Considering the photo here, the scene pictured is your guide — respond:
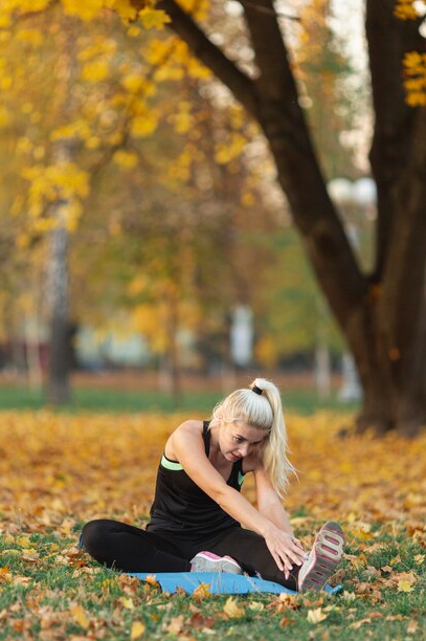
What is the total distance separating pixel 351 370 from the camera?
53715 millimetres

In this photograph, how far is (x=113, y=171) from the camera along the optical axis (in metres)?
44.3

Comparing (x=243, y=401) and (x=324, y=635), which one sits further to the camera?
(x=243, y=401)

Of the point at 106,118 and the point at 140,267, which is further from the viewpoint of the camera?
the point at 140,267

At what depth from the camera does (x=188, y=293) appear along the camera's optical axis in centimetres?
5081

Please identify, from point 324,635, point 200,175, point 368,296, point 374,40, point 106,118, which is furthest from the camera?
point 200,175

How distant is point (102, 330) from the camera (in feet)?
231

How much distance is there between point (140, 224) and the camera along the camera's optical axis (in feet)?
135

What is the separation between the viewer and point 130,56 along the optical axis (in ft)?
107

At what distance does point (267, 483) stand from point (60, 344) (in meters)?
33.0

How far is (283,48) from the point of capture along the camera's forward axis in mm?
22388

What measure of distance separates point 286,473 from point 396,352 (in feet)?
48.3

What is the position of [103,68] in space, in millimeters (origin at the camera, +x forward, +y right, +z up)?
(24031, -1345, 3081)

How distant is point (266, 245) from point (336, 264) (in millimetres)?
35676

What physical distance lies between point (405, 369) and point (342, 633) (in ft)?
57.2

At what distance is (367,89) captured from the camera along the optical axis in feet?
106

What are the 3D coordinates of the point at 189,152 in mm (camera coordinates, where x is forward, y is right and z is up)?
(32593, -382, 2789)

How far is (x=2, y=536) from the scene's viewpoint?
11807mm

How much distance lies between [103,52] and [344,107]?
579cm

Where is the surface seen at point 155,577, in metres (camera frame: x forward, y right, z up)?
(9.77, -0.29, -1.28)

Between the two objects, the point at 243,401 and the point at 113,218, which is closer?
the point at 243,401

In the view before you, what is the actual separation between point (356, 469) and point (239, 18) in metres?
15.3

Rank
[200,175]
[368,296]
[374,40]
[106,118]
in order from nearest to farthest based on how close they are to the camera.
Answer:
[374,40]
[368,296]
[106,118]
[200,175]
